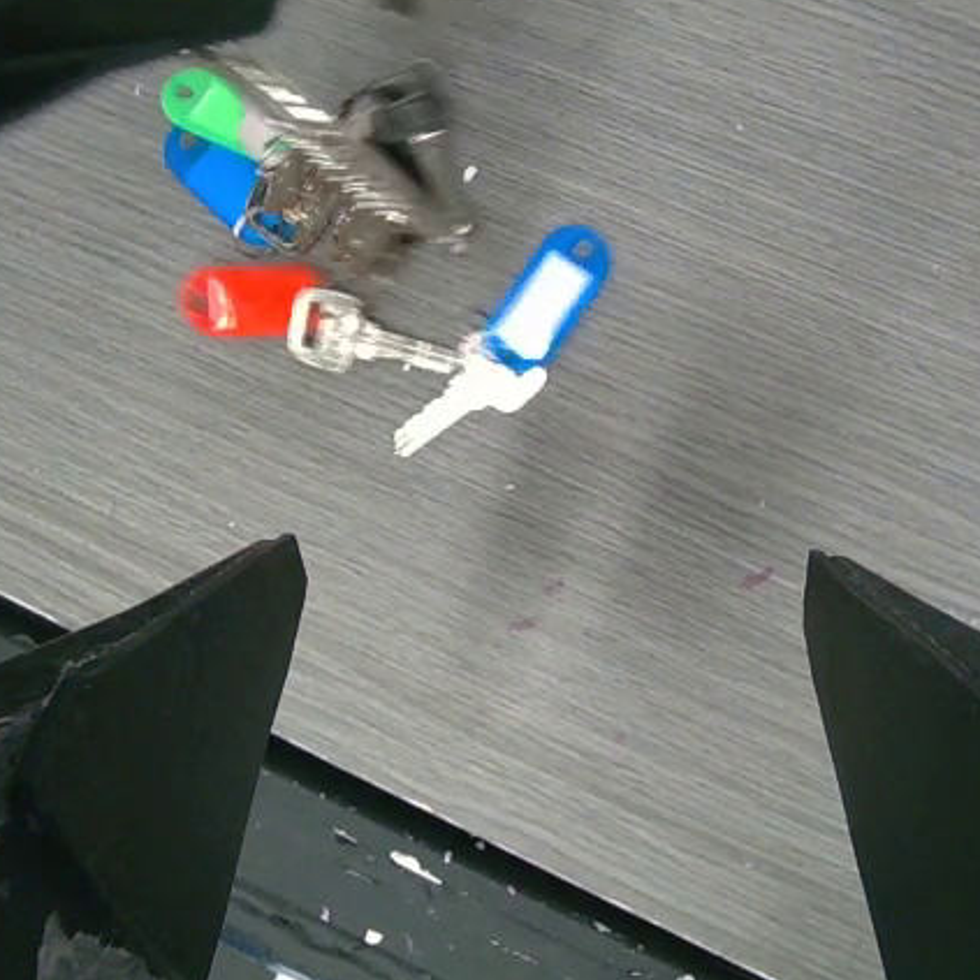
Facing the same way as the lens, would the red tag near (228, 302) be off to your left or right?
Left
Suppose the blue tag near (568, 269) stays put and the red tag near (228, 302) is blown away from it. Would the red tag near (228, 302) drift to the right in the photo?
No
Which way would a fan aimed from the blue tag near (568, 269) at the silver key near (332, 337) push the air, left or right as seen by the camera?
Left
